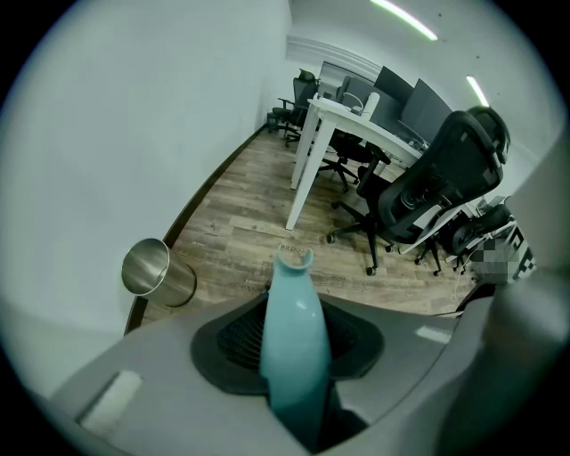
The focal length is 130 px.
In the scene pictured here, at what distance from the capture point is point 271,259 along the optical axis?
76.5 centimetres

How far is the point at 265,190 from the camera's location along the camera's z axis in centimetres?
112.8

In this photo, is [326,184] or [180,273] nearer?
[180,273]

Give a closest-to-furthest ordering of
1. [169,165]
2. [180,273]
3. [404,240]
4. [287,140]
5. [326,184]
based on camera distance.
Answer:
[180,273]
[169,165]
[404,240]
[326,184]
[287,140]

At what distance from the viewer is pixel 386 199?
1.760 feet

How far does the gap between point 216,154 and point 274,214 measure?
720 millimetres

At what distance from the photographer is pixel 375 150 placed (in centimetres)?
56.6

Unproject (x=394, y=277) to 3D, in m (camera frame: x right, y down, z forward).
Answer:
(0.895, 0.407, 0.855)

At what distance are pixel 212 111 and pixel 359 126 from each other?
3.167 feet

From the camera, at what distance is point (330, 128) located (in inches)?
16.23

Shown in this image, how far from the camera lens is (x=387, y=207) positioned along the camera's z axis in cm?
54.3

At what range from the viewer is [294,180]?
3.741ft

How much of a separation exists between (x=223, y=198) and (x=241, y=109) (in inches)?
41.13

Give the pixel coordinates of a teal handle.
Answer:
(291, 329)

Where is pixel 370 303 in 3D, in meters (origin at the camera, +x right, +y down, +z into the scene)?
(0.562, 0.494, 0.704)

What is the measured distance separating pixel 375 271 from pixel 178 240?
1309 millimetres

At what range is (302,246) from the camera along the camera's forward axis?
2.837 feet

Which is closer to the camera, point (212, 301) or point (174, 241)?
point (212, 301)
